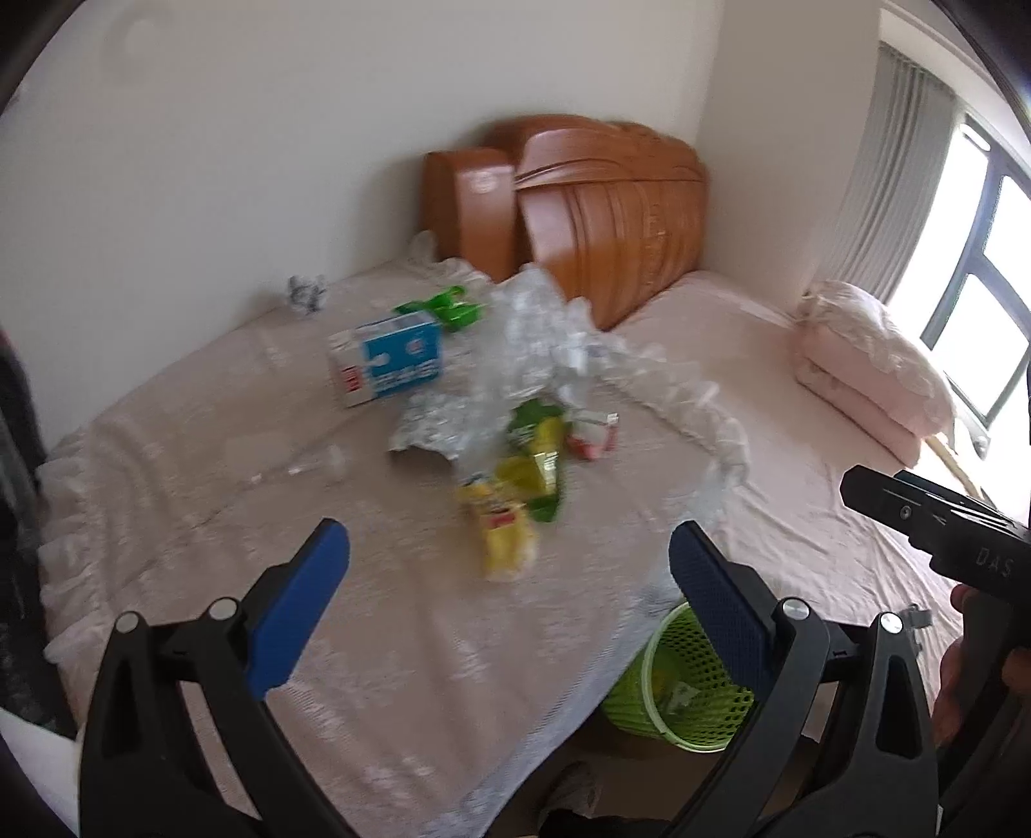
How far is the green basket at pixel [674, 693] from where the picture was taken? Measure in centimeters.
Roughly 58.3 cm
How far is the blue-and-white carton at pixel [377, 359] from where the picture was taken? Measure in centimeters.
Roughly 35.6 cm
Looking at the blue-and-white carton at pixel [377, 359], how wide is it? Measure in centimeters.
Roughly 7.2 cm
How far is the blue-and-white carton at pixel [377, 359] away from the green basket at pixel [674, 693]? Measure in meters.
Roughly 0.770 m
